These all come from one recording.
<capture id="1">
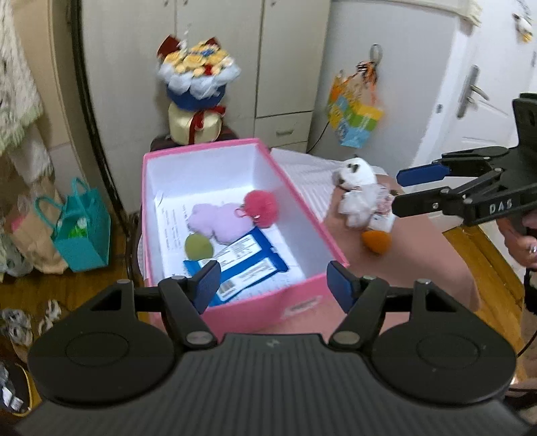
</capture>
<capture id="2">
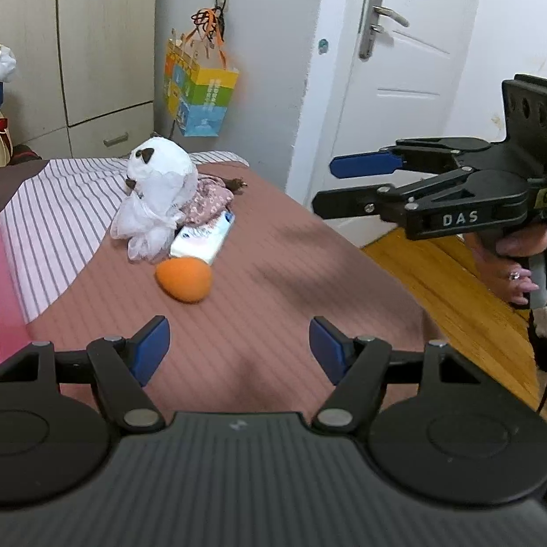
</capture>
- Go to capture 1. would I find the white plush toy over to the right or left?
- Right
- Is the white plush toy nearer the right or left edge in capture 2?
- Left
